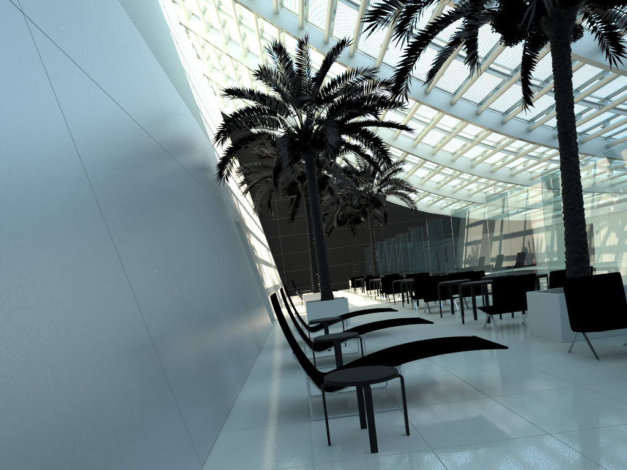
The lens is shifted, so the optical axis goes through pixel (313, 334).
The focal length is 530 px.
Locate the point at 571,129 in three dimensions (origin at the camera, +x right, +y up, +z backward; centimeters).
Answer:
(350, 278, -725)

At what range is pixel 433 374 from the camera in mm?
6048

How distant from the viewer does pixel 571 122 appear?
23.7ft

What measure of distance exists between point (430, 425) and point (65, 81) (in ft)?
12.3

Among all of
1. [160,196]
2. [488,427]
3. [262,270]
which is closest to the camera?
[488,427]

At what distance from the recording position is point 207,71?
29.6 m

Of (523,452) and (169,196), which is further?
(169,196)

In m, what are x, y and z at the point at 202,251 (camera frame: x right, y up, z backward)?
(-1.53, 1.14, -7.40)

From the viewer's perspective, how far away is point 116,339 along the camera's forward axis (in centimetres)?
310

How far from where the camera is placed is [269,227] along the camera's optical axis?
3714cm

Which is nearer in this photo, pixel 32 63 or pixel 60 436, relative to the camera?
pixel 60 436

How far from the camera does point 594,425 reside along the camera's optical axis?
148 inches

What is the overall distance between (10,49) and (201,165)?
854 cm

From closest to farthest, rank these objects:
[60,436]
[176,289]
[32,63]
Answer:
[60,436], [32,63], [176,289]

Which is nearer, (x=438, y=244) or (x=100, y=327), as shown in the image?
(x=100, y=327)

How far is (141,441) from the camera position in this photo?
2939mm

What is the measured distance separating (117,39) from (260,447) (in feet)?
18.3

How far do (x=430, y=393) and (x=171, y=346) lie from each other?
2522 millimetres

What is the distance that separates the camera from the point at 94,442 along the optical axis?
2.41m

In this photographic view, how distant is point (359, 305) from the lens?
19478 mm

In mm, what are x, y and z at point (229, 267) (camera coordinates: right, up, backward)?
(-1545, 1231, -9866)

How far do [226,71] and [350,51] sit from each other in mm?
13677

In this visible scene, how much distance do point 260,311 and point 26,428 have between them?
11.0 meters
